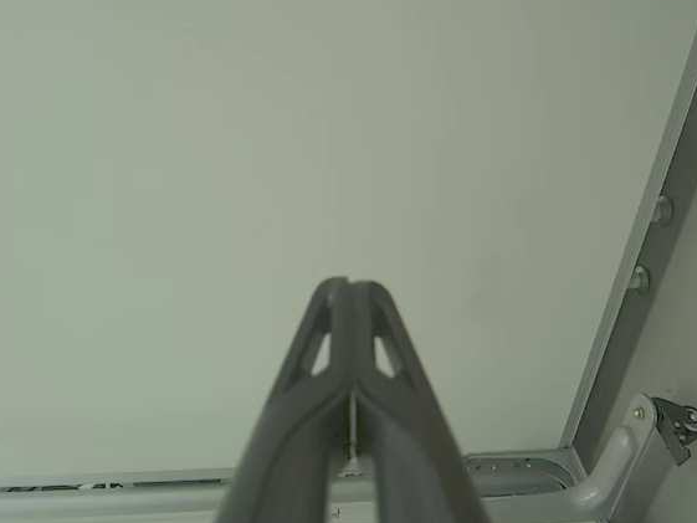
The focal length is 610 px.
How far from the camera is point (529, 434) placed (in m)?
0.914

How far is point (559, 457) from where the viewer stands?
928 mm

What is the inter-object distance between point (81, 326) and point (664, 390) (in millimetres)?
726

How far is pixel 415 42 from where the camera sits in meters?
0.582

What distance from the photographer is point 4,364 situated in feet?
2.314

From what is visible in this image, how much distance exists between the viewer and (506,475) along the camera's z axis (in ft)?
2.997

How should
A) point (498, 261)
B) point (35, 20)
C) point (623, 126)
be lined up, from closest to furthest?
point (35, 20) < point (623, 126) < point (498, 261)

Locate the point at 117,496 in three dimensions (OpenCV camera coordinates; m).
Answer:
(-0.299, 0.305, 0.785)

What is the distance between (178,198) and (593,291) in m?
0.514

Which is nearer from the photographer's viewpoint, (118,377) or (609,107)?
(609,107)

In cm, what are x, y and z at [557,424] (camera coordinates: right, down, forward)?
(30.6, 23.9, 90.7)

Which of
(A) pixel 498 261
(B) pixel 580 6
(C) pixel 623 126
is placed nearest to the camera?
(B) pixel 580 6

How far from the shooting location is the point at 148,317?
2.300ft

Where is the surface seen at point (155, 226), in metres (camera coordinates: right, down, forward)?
(-0.204, -0.037, 0.642)

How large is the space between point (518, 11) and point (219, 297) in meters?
0.436

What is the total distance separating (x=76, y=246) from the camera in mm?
639

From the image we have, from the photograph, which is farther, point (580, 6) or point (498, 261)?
point (498, 261)

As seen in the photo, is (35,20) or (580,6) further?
(580,6)

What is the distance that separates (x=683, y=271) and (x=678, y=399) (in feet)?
0.523

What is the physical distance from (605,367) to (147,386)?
657 millimetres

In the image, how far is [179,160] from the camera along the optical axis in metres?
0.608

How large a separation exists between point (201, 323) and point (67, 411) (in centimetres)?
21.8

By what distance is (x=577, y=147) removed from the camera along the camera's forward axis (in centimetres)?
65.7
